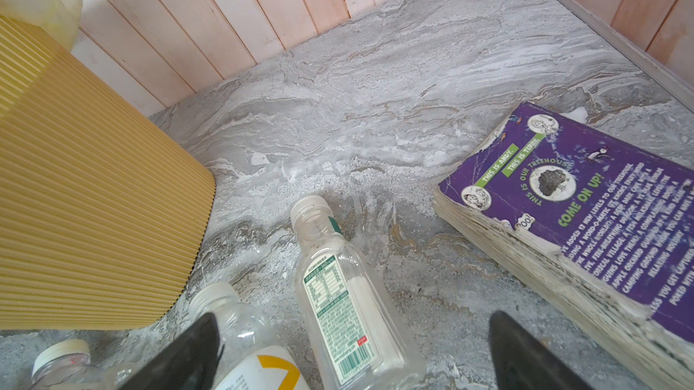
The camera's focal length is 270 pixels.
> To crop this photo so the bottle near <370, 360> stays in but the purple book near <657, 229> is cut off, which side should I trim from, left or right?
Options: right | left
right
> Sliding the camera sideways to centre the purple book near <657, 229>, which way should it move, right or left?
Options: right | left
right
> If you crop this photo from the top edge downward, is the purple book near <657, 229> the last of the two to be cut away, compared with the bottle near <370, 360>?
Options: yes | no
no
